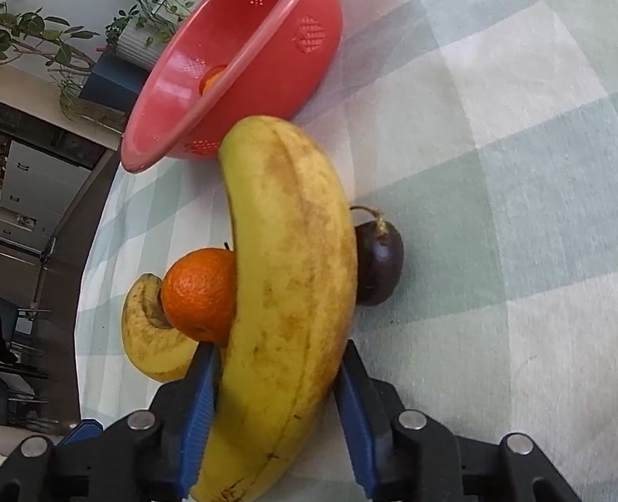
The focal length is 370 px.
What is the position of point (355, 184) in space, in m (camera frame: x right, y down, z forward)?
(0.019, -0.027, 0.149)

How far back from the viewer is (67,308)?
2.63m

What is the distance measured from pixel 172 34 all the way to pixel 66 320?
2380mm

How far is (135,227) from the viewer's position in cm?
31.7

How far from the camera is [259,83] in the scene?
152 millimetres

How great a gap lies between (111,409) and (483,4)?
0.36 meters

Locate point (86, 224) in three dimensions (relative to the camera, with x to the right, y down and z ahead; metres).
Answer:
(-1.965, -0.243, 2.849)

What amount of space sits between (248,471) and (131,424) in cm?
5.0

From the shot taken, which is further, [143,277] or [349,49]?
[143,277]

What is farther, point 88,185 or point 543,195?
point 88,185

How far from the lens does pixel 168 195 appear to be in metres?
0.29

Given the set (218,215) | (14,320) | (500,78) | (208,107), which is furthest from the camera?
(14,320)

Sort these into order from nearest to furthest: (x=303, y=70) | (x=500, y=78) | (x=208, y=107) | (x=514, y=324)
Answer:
1. (x=514, y=324)
2. (x=500, y=78)
3. (x=208, y=107)
4. (x=303, y=70)

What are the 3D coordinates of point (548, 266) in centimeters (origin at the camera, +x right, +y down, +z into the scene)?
(6.8, 0.4, 8.8)

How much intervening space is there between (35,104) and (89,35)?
950mm

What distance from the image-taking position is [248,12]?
247mm

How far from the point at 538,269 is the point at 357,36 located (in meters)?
0.15

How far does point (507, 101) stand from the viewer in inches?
4.30

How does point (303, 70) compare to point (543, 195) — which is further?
point (303, 70)

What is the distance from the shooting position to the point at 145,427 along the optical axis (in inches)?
2.74

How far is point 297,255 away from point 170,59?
25.6 centimetres

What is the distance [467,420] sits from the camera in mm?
90

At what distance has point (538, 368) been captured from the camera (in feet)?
0.27
